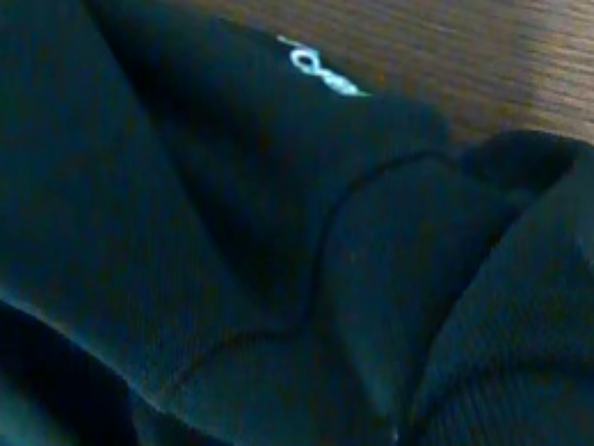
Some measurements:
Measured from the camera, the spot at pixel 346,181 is 19.7 centimeters away.
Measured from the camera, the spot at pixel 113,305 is 22.0 centimeters away.
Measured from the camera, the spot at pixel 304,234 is 20.2 centimeters away.
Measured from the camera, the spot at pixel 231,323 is 20.7 centimeters away.
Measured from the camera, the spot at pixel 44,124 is 23.9 centimeters away.
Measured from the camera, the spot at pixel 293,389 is 19.8 centimeters away.
